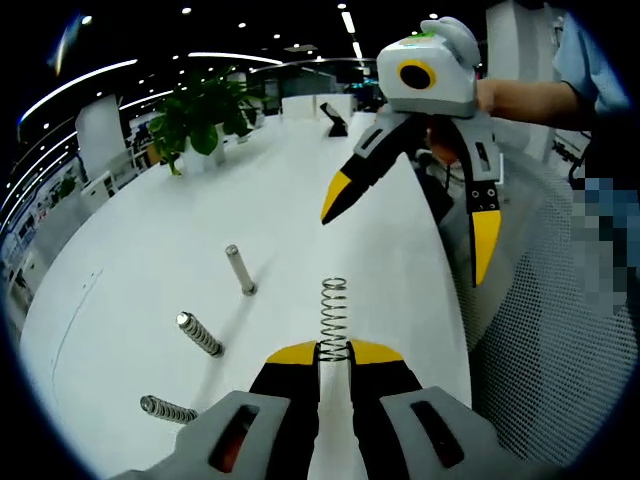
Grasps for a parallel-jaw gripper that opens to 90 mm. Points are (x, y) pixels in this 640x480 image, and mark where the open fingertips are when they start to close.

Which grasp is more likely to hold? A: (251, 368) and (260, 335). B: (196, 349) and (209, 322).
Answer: B

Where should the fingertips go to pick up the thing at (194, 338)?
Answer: [[190, 346], [213, 325]]

